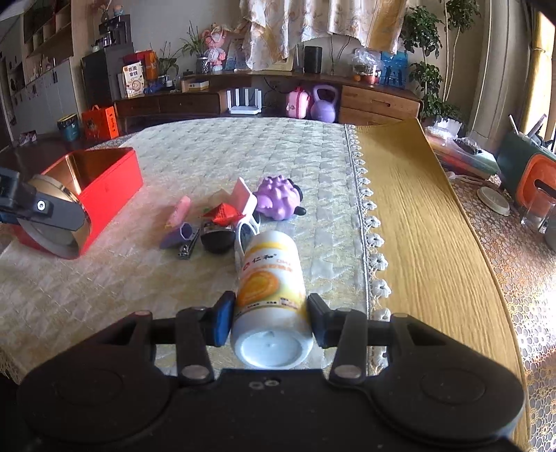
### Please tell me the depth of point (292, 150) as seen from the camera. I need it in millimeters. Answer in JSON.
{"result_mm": 459}

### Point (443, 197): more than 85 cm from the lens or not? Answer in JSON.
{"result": false}

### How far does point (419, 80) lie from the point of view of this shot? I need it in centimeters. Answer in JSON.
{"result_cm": 127.6}

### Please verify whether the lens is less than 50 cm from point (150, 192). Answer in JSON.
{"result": true}

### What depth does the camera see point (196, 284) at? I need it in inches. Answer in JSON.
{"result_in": 9.1}

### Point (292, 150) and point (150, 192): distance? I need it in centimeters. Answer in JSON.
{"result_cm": 26.0}

